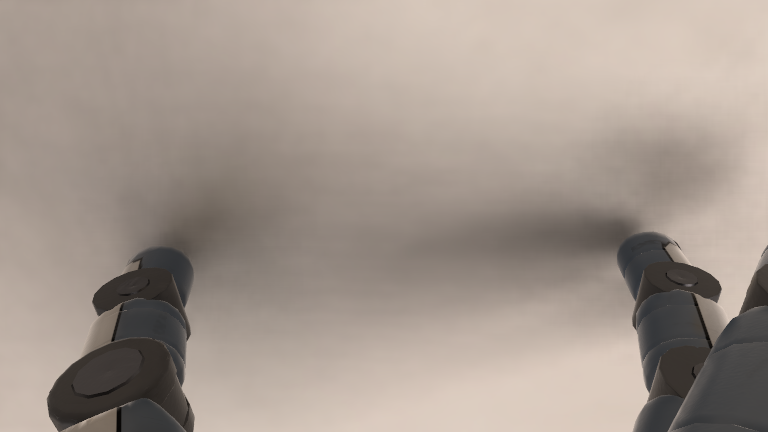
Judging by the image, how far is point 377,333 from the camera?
16.3 cm

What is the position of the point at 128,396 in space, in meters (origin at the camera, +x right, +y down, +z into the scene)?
(-0.048, 0.034, 0.079)

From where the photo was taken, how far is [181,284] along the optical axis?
126 mm

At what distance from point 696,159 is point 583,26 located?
55 mm

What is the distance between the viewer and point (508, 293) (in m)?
0.152

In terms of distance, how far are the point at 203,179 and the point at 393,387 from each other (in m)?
0.110

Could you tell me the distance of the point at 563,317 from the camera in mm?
156

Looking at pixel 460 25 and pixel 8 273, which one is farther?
pixel 8 273

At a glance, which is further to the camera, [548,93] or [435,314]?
[435,314]

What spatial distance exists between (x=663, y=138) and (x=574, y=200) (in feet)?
0.098

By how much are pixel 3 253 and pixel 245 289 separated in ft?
0.289

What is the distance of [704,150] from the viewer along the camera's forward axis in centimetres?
12.6

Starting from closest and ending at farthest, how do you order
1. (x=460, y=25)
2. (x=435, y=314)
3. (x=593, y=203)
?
(x=460, y=25) → (x=593, y=203) → (x=435, y=314)

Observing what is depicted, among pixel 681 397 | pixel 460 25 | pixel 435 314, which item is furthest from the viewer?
pixel 435 314

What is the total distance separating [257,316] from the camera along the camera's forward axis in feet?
0.532

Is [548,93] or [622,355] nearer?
[548,93]

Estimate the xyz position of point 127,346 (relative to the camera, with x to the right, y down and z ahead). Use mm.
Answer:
(-55, 28, 91)

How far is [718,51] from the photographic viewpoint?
11.4 centimetres

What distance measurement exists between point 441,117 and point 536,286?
70 mm

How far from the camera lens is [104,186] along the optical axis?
0.141 meters

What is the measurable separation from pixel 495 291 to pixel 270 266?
0.081 meters

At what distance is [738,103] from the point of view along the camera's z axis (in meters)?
0.120

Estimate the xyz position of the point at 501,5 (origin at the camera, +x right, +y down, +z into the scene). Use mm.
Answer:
(31, -55, 112)
